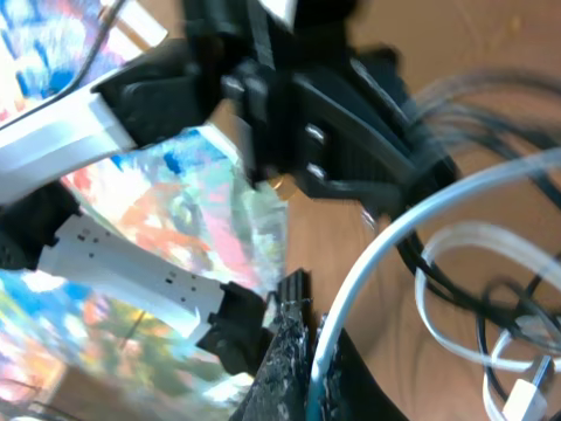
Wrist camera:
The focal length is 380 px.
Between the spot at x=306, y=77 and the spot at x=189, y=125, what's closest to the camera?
That would be the spot at x=306, y=77.
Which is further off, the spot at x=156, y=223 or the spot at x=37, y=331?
The spot at x=37, y=331 sits farther back.
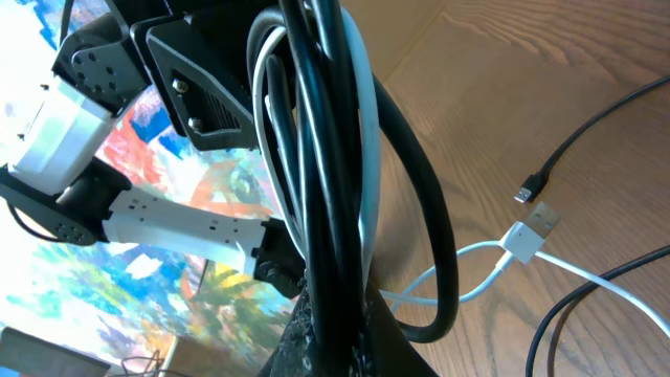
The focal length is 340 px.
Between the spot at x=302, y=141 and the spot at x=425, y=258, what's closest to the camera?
That would be the spot at x=302, y=141.
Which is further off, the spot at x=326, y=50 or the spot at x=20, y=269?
The spot at x=20, y=269 sits farther back.
